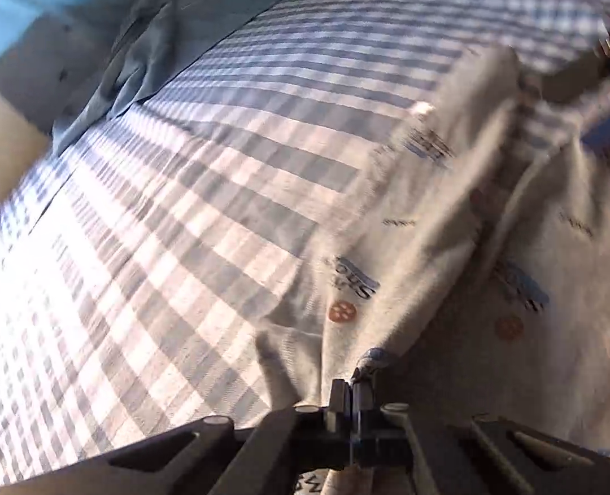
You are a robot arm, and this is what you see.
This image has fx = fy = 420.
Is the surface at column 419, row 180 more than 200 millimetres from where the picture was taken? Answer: yes
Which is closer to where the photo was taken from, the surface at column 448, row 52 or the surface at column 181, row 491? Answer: surface at column 181, row 491
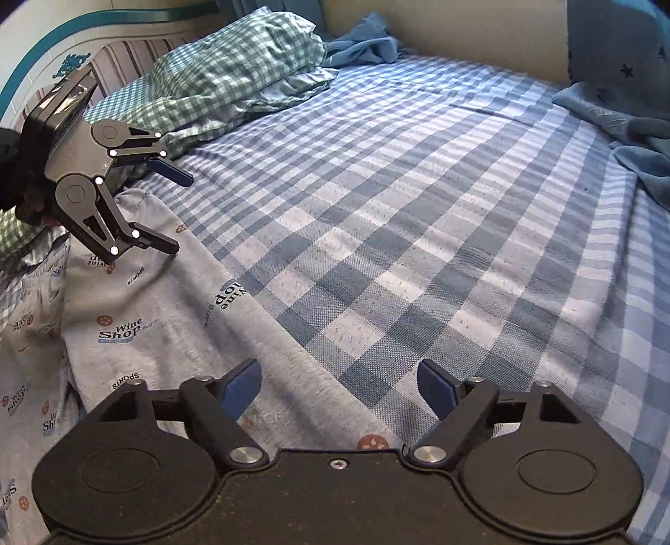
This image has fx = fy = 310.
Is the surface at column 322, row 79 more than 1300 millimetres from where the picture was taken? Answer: no
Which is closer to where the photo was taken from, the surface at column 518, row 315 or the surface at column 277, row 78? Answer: surface at column 518, row 315
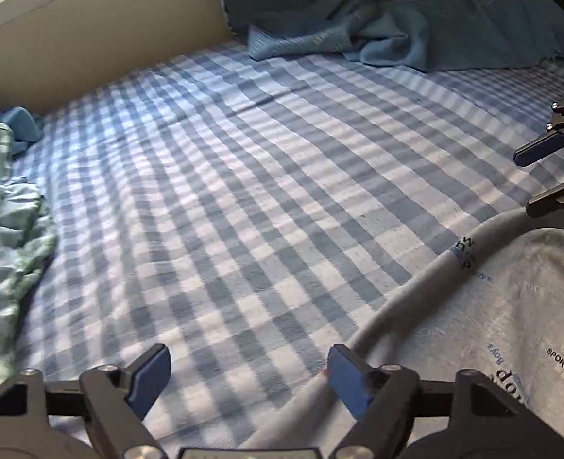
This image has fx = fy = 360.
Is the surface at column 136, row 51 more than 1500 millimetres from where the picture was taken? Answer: no
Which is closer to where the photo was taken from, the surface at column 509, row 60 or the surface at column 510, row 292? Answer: surface at column 510, row 292
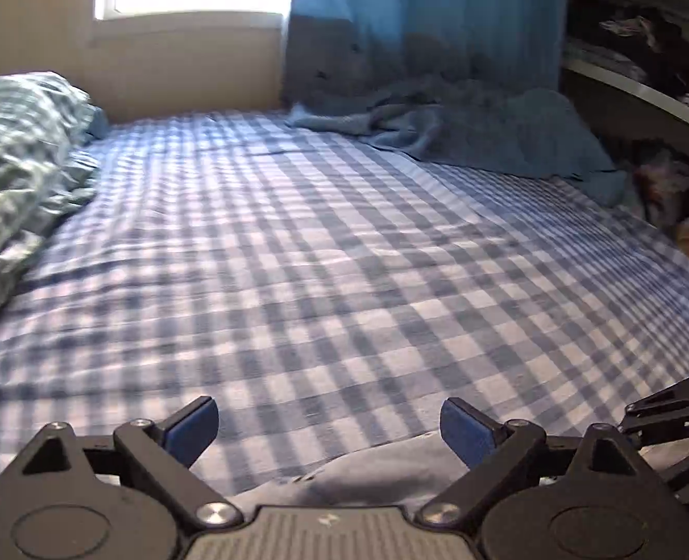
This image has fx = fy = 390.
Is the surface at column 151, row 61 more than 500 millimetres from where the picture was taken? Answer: yes
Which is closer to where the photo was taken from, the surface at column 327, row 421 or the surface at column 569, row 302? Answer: surface at column 327, row 421
